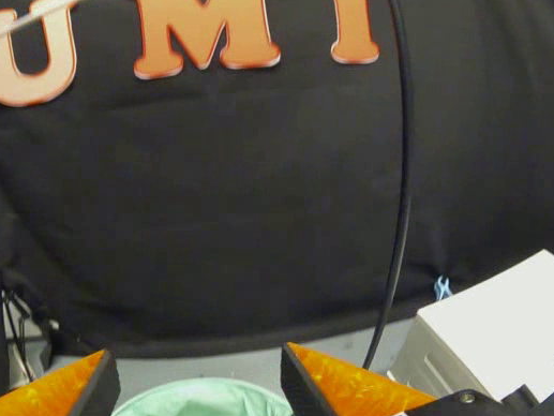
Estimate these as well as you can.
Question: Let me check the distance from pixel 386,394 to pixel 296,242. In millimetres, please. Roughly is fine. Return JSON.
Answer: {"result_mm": 1068}

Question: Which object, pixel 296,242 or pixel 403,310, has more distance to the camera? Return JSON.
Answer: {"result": "pixel 403,310"}

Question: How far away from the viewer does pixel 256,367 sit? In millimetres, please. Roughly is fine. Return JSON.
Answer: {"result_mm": 1250}

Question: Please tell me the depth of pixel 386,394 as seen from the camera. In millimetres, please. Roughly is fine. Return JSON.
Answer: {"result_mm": 98}

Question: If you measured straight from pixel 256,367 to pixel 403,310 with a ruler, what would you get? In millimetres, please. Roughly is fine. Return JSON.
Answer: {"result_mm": 723}

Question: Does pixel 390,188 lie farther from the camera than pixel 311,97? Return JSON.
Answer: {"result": true}

